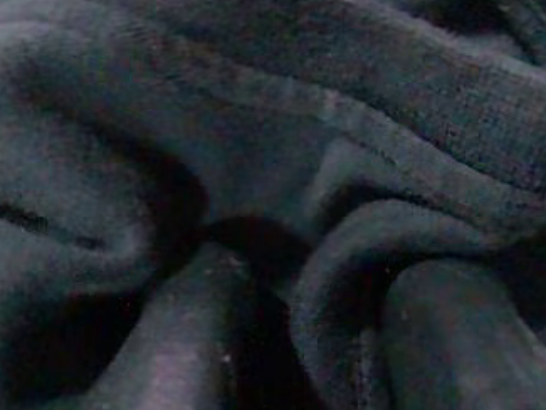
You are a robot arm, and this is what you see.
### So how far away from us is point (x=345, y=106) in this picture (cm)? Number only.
8.5

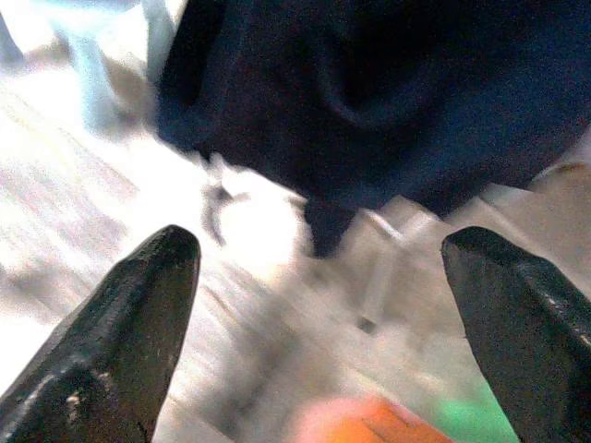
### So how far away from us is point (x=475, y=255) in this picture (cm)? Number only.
8.7

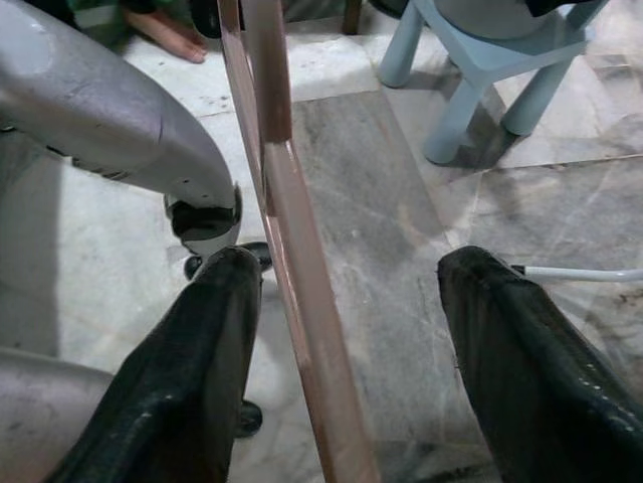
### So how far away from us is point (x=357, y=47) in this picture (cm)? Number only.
112.9

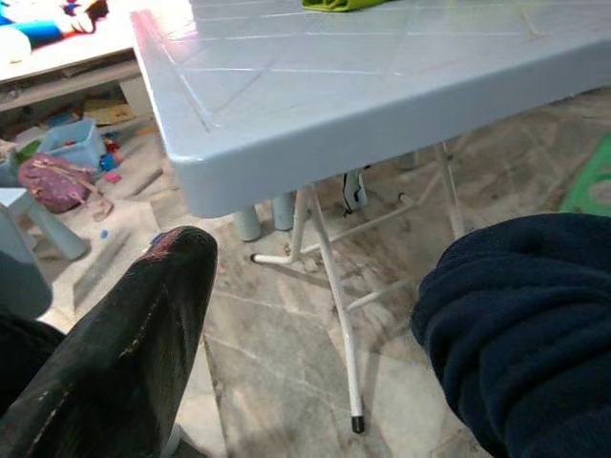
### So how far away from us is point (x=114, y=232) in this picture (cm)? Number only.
142.8

